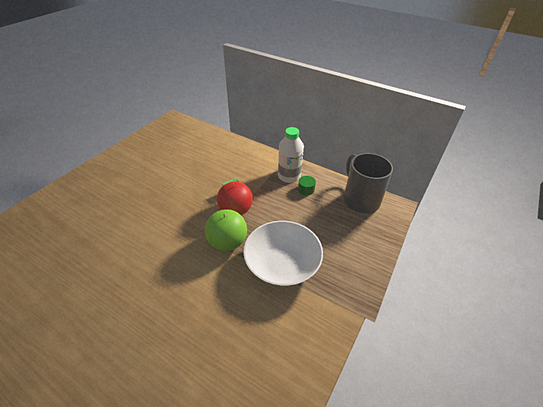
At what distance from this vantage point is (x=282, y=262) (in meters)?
0.654

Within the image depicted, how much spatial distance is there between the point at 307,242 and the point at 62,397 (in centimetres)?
46.6

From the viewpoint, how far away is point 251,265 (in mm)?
620

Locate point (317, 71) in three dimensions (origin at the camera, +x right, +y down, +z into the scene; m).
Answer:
(0.144, -0.408, 1.034)

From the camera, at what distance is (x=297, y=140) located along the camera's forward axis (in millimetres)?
759

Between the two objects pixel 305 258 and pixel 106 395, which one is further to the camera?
pixel 305 258

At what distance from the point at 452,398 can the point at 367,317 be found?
2.973 feet

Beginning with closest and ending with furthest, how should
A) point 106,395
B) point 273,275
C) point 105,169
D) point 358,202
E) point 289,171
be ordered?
point 106,395, point 273,275, point 358,202, point 289,171, point 105,169

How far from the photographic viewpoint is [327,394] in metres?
0.496

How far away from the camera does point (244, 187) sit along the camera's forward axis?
71.2 centimetres

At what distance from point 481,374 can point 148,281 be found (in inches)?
50.20

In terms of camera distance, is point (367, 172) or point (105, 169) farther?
point (105, 169)

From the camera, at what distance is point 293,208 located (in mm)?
763

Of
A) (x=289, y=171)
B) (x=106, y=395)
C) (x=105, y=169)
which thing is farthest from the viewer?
(x=105, y=169)

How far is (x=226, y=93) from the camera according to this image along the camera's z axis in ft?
8.910

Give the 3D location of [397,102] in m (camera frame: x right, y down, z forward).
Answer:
(0.361, -0.291, 0.959)

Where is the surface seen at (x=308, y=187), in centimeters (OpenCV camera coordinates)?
(8.6, -3.7, 77.6)

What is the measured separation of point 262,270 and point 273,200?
19.9cm

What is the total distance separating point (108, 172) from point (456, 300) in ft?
4.732

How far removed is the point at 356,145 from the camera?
1121 millimetres

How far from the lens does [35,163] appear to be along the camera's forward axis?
2.058 meters

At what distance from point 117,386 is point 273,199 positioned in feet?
1.521

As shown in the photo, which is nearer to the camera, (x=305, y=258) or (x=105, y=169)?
(x=305, y=258)
